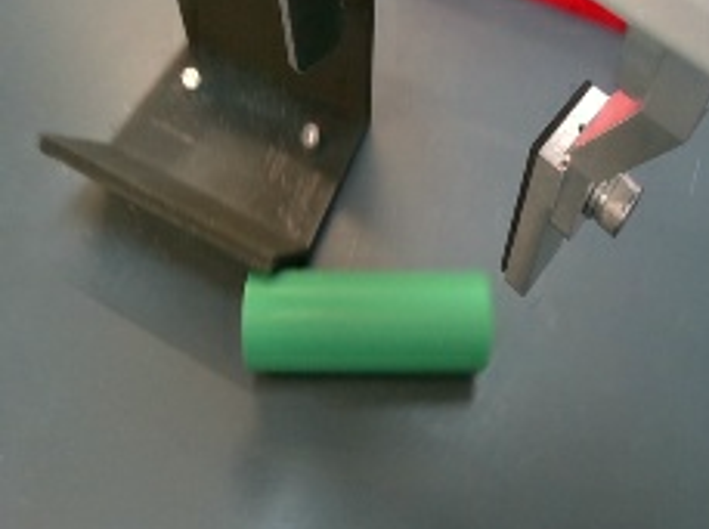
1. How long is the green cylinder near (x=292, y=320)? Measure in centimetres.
9.8
